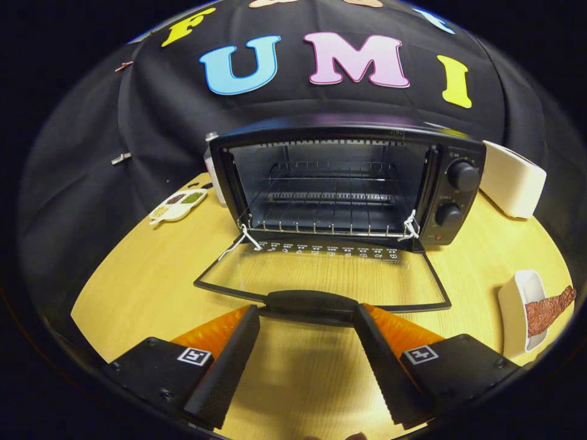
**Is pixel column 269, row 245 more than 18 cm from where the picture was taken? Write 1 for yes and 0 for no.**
1

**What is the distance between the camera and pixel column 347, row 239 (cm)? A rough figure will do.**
27 cm or so.

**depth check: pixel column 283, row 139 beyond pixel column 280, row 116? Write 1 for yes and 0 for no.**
0

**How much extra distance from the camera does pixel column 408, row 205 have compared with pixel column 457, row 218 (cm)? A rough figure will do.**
The gap is 6 cm.

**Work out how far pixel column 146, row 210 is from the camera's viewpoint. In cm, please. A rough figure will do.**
75 cm, roughly.

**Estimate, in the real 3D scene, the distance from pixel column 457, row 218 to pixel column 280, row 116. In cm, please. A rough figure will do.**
Straight line: 64 cm.

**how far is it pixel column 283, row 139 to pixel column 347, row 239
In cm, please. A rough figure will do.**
Roughly 17 cm.

